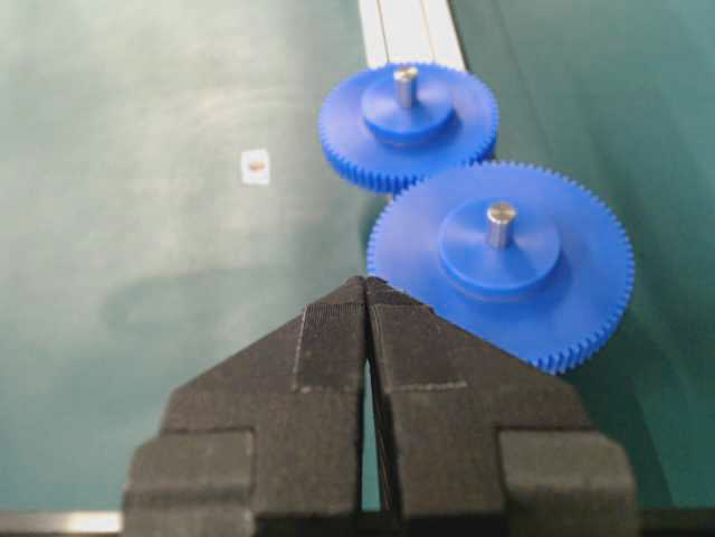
Depth to the point at (699,497), please. Measure in metres. Number only. 0.302
distance from camera to the large gear at (502,263), in metres? Number only. 0.311
How far away does the small gear at (408,124) sit from the point where this was shot, in metres? Number only. 0.373
Range to the point at (207,253), in metres? Number only. 0.407
From the camera, how far is the point at (72,280), in metres? Number only. 0.405
